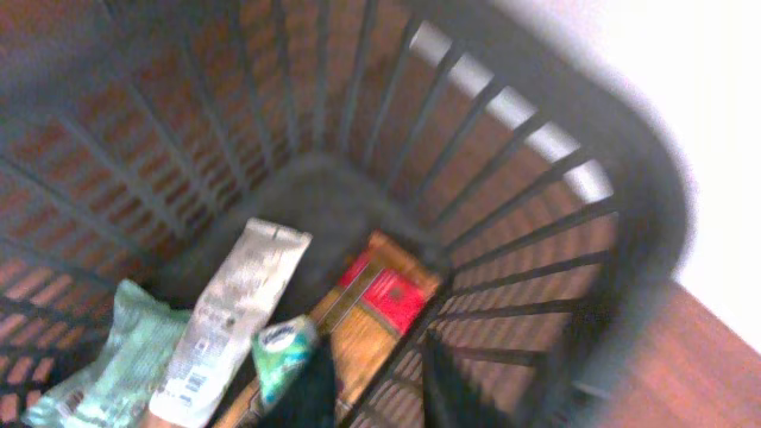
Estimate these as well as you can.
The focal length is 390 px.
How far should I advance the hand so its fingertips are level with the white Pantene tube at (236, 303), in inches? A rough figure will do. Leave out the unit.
8
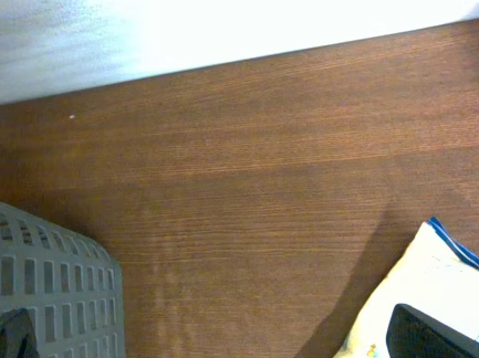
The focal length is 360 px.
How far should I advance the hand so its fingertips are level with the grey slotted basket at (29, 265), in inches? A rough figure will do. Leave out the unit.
7
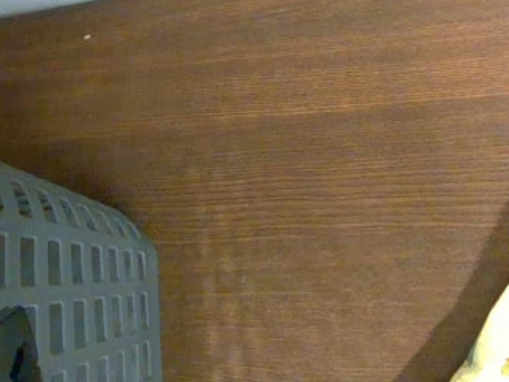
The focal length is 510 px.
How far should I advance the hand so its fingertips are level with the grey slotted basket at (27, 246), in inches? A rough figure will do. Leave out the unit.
6
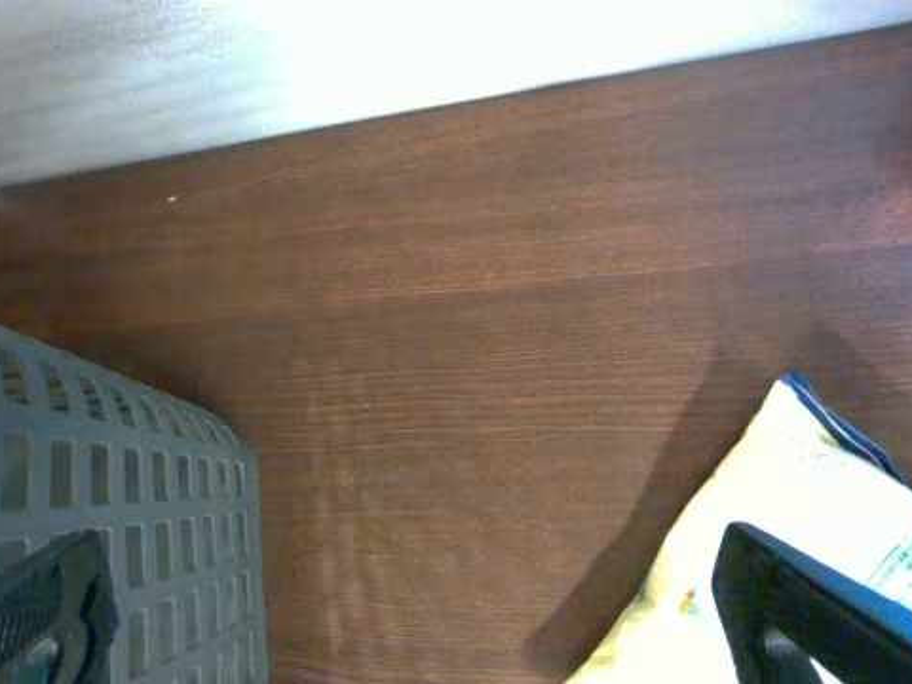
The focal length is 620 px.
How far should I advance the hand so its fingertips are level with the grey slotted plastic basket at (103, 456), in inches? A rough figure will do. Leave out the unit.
6
